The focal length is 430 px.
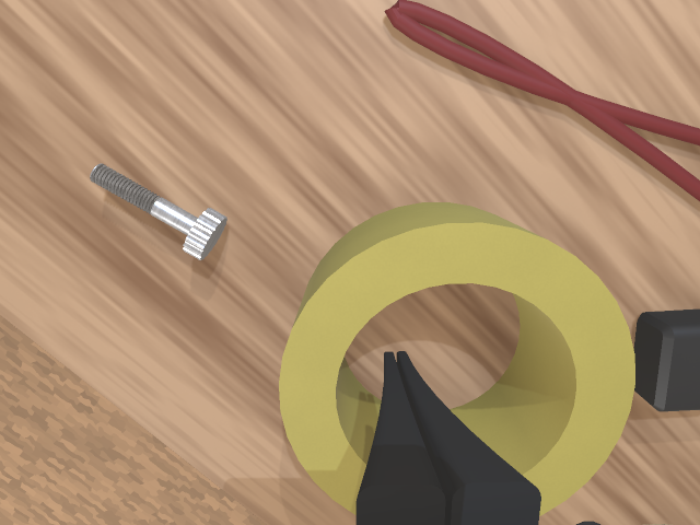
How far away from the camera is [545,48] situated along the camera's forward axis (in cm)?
15.3

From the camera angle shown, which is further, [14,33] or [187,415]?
[187,415]

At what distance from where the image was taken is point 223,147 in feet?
0.537

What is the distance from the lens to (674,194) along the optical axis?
0.166 m

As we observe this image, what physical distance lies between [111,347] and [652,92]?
9.37 inches

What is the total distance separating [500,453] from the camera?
156mm

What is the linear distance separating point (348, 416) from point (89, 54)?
0.530ft

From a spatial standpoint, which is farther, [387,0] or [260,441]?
[260,441]

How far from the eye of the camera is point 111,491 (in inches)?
41.31

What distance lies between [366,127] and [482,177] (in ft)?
0.159

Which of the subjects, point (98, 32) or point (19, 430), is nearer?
point (98, 32)

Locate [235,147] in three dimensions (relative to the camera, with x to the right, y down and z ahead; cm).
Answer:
(-4.4, -4.4, 16.4)

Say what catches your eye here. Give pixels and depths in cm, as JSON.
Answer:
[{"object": "bolt", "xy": [195, 228], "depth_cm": 15.3}]

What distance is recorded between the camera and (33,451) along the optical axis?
1.022 m

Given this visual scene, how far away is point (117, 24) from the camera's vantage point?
0.153 meters

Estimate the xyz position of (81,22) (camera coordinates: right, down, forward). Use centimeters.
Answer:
(-9.6, -8.6, 15.3)

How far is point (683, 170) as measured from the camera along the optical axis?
0.520ft

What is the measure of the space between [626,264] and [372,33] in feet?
0.440
